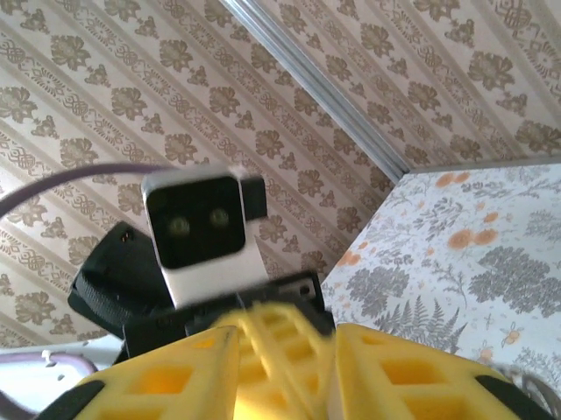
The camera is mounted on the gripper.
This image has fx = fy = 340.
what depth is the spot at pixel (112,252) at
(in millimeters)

~225 mm

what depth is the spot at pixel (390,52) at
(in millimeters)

~594 mm

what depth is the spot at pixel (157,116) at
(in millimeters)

~713 mm

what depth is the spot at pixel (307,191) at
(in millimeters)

~821 mm

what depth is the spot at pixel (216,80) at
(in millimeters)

~745 mm

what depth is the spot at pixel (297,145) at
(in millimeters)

~808 mm

